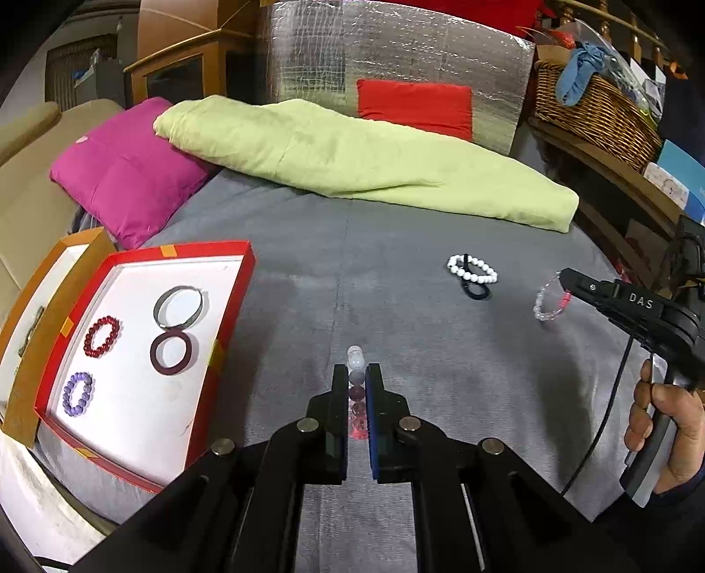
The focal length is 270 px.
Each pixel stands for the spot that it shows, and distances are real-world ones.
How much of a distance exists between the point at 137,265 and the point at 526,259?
0.61m

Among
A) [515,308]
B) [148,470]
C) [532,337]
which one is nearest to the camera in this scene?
[148,470]

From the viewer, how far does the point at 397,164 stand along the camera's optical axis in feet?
1.43

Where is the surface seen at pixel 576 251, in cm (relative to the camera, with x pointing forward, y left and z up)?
(43.2, -49.1, 11.2)

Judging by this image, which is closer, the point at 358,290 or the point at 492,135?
the point at 358,290

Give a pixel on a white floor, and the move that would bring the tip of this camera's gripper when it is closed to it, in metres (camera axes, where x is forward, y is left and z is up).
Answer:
(147,396), offset (0.058, 0.191, -0.053)

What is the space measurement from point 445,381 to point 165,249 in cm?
36.2

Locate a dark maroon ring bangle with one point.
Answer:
(173,353)

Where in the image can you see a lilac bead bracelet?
[78,393]

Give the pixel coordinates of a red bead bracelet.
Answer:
[102,336]

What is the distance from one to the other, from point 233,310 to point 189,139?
367 millimetres

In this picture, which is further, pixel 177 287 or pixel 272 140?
pixel 272 140

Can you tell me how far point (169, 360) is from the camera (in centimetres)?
21.4

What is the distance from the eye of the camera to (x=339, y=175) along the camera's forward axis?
1.385 ft

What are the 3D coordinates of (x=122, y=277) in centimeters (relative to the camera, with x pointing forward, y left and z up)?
(28.8, 33.5, 3.6)

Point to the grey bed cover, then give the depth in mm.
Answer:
[397,309], 286 mm

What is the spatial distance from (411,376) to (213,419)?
17.6cm

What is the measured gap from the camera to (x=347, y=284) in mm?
307

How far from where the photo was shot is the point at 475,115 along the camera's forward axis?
0.75m

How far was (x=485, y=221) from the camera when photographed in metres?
0.44

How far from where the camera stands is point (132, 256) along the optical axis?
29.2cm

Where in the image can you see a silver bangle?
(179,306)

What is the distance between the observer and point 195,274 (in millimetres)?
288
